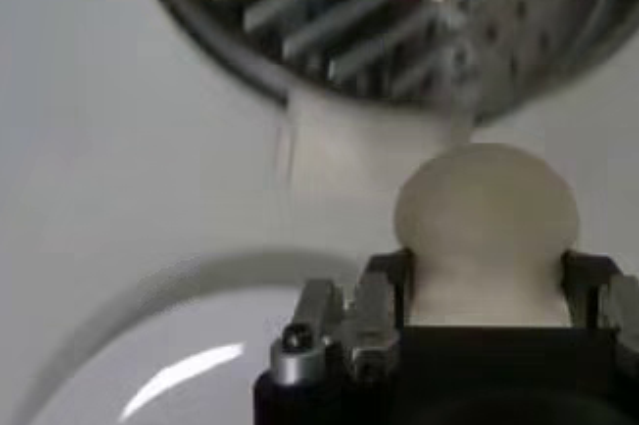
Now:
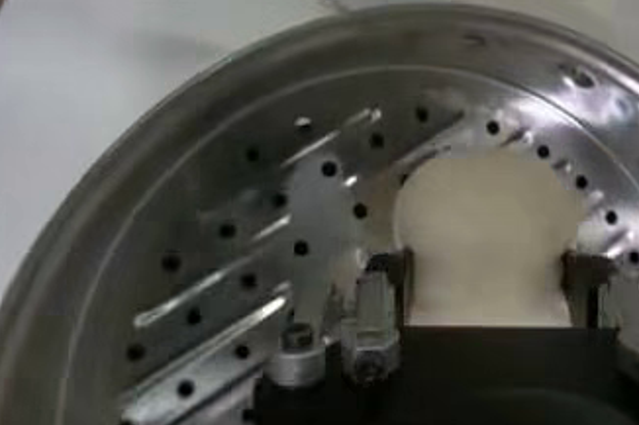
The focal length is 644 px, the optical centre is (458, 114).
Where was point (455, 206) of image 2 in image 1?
moved
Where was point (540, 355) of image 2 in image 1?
on the gripper
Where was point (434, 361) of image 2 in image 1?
on the gripper
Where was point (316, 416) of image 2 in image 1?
on the gripper
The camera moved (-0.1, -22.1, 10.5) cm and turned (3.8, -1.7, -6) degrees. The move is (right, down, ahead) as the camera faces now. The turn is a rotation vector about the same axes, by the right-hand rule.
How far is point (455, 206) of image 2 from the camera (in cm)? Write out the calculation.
In image 1: it moved, so can't triangulate
Estimated depth ~ 22.9 cm
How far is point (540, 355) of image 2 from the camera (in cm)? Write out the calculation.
In image 1: it moves with the camera, so can't triangulate
Estimated depth ~ 15.4 cm
